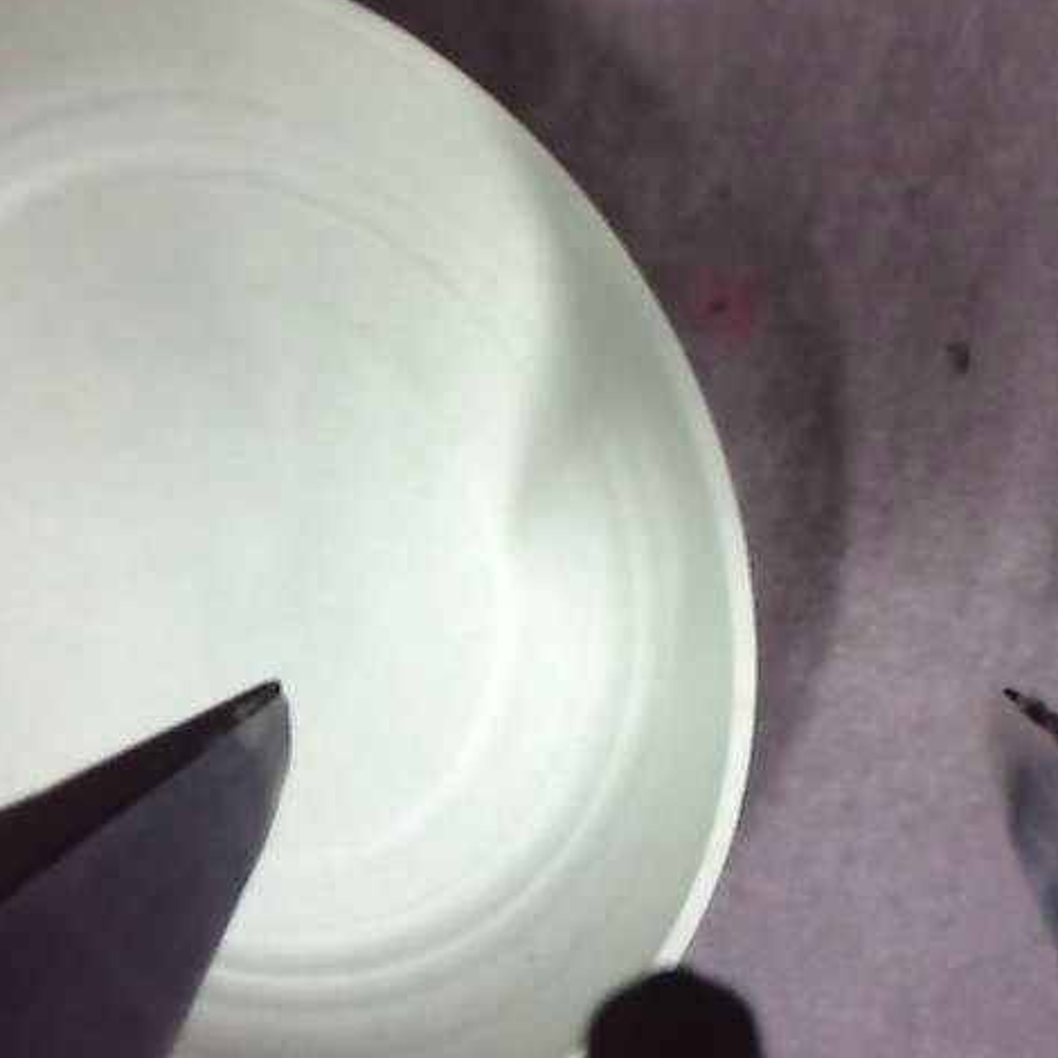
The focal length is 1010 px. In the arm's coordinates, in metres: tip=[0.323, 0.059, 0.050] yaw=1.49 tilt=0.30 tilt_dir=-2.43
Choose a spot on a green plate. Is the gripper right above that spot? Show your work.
Green plate: pixel (259, 428)
Where the gripper would land: (702, 639)
Offset right in the picture ~ -0.078 m
Offset up in the picture ~ 0.033 m
Picture right, in the arm's axes = (cos(yaw), sin(yaw)) = (cos(1.49), sin(1.49)) = (0.081, 0.997)
Picture up, in the arm's axes = (-sin(yaw), cos(yaw)) = (-0.997, 0.081)
Move = offset right * picture right + offset up * picture up = -0.078 * (0.081, 0.997) + 0.033 * (-0.997, 0.081) = (-0.039, -0.075) m
Target = tip + move = (0.323, 0.059) + (-0.039, -0.075) = (0.284, -0.016) m
Distance to move = sqrt((-0.039)**2 + (-0.075)**2) = 0.085 m
Lined up (within 0.02 m)? 0.085 >= 0.02, so no
